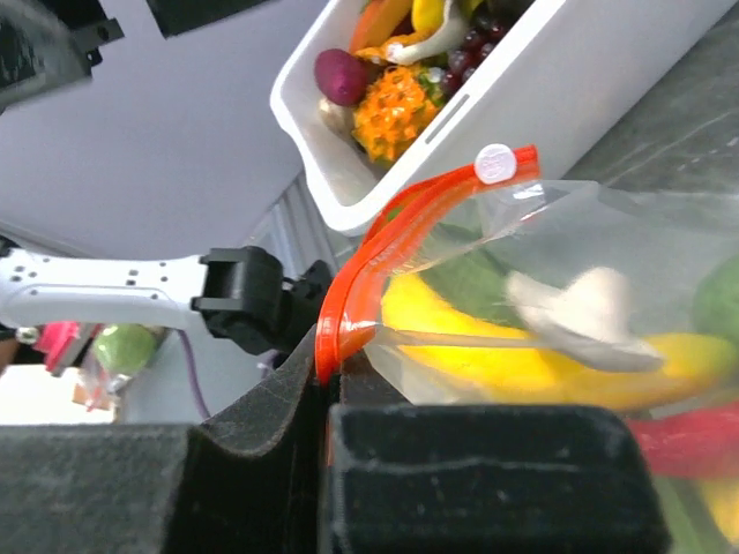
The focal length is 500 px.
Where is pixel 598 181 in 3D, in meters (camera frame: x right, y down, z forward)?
(0.174, -0.072, 0.384)

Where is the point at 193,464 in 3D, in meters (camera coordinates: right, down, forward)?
(-0.012, 0.013, 0.035)

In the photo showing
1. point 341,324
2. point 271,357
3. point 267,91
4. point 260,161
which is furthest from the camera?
point 260,161

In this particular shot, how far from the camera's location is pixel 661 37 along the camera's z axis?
0.339 metres

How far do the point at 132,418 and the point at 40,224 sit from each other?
0.374m

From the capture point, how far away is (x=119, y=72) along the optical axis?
1.924 feet

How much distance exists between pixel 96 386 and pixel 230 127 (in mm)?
554

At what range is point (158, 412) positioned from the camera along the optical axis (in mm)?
792

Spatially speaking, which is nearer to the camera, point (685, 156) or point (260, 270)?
point (685, 156)

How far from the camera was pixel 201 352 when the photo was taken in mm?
760

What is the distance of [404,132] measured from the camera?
1.497 ft

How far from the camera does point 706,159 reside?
1.098 ft

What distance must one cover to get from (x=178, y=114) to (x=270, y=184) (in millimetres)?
164

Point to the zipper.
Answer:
[380, 248]

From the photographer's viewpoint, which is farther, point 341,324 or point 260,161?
point 260,161

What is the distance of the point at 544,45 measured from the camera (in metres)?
0.292

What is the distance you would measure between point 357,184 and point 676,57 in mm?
257

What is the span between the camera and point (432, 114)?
0.445 m
